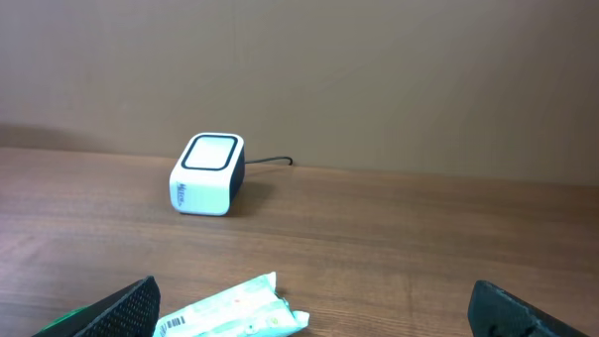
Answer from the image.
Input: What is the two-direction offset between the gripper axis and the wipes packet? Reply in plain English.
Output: 2.3 inches to the left and 5.8 inches down in the tool frame.
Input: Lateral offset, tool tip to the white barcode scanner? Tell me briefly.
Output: Roughly 6.0 inches to the left.
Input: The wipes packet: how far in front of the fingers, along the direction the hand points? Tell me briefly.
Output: Close to 4.8 inches.
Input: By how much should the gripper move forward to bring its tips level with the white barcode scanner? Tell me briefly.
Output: 13.5 inches forward.
